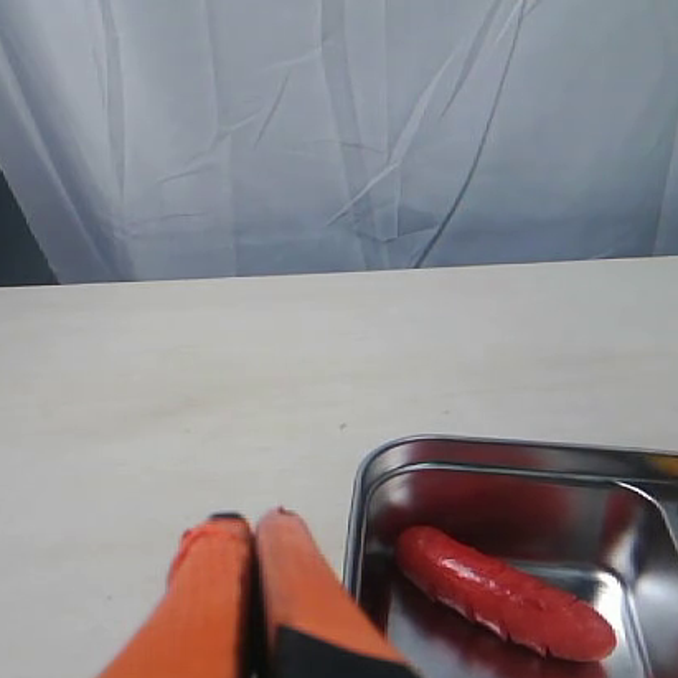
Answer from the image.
Aim at the sausage at (522, 609) image vertical direction:
down
hand lateral shift for the sausage at (522, 609):
right: 4.5 in
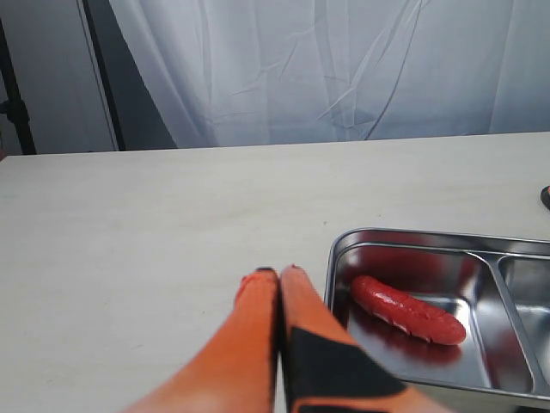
Aim at the sausage at (426, 322) image vertical direction:
down
hand lateral shift for the sausage at (426, 322):
right: 4.7 in
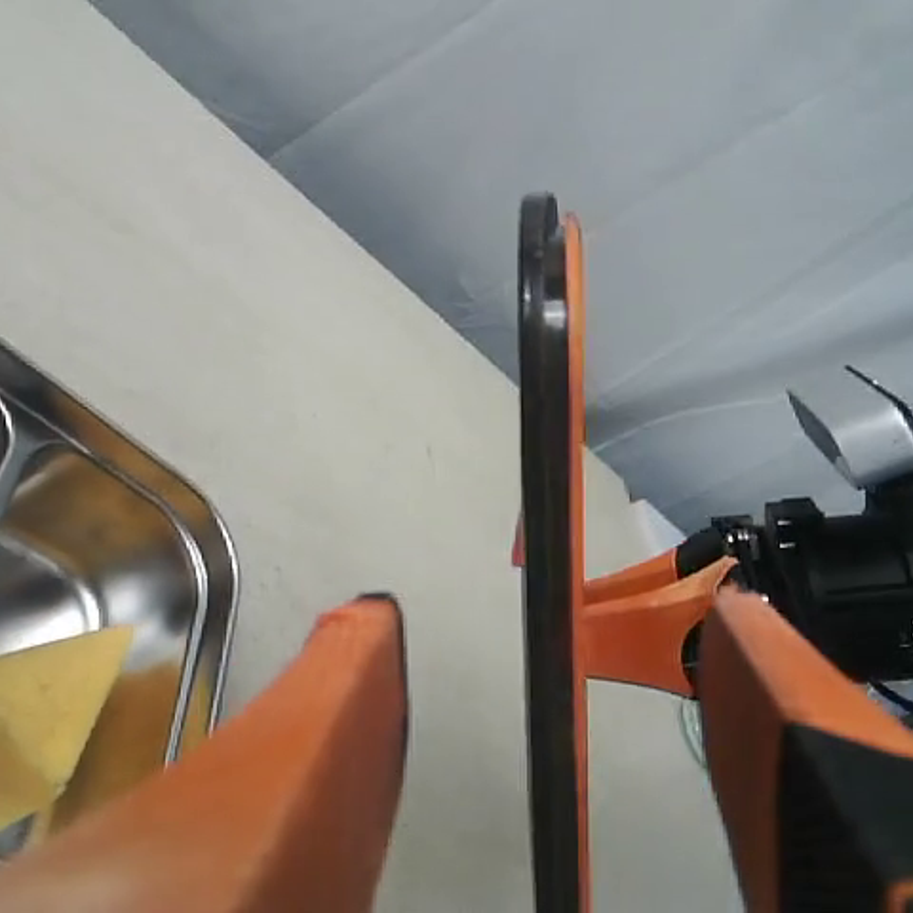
Aim at the cheese at (18, 712) image vertical direction:
down
hand lateral shift for the cheese at (18, 712):
left: 6.4 in
